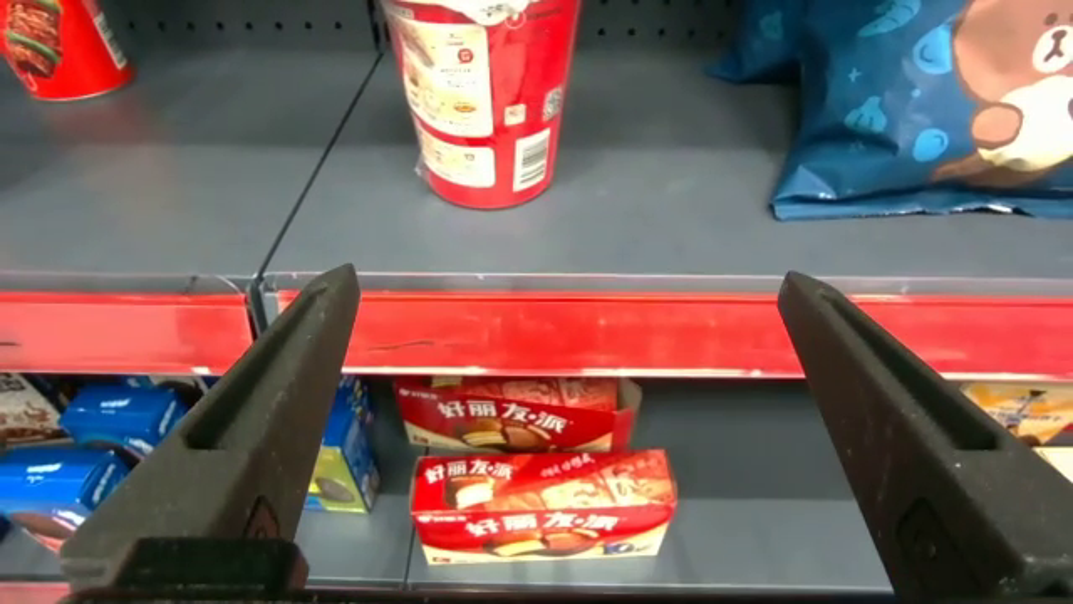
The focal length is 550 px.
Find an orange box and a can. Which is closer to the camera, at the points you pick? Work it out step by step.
Orange box: at (554, 505), depth ~ 51.2 cm
Can: at (482, 49), depth ~ 22.6 cm
Depths: 22.6 < 51.2
Answer: can
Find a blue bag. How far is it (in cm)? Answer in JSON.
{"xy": [936, 135], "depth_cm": 25.8}
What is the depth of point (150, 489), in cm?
6.8
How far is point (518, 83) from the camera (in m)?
0.24
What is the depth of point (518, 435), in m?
0.62
